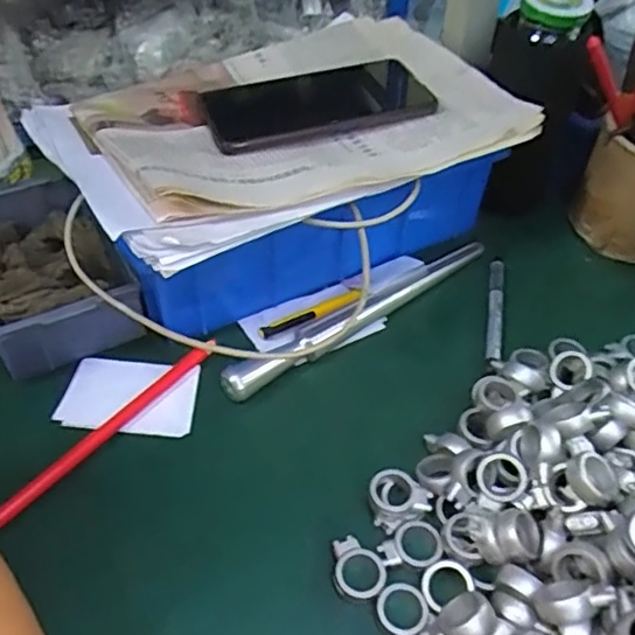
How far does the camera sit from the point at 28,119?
48.0cm

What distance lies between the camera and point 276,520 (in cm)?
36.9

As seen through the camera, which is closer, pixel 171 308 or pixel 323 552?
pixel 323 552

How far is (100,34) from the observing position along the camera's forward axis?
2190 millimetres

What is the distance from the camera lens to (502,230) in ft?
1.765

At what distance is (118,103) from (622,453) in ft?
1.320

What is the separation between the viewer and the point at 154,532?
1.187 feet

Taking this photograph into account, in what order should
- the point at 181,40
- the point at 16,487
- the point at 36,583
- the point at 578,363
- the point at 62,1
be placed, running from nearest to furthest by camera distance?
the point at 36,583, the point at 16,487, the point at 578,363, the point at 181,40, the point at 62,1

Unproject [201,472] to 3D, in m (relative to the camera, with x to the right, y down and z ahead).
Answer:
(-0.069, 0.092, 0.391)

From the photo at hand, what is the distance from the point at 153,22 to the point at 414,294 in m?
1.715

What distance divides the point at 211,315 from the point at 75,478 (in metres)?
0.133

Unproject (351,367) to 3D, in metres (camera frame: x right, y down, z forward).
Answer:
(0.024, 0.034, 0.455)

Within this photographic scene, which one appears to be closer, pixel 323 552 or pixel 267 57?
pixel 323 552

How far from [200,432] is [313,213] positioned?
153 mm

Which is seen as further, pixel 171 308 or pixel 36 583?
pixel 171 308

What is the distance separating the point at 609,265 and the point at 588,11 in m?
0.187

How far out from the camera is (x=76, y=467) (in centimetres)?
38.9

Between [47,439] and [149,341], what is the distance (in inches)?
3.68

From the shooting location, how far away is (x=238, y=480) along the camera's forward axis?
1.268ft

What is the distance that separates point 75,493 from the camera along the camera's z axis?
0.379 m

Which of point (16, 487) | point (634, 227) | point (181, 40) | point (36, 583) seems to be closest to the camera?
point (36, 583)

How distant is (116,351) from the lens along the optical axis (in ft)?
1.484

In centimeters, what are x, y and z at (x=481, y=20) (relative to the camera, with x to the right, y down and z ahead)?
(12.6, -22.8, 50.6)
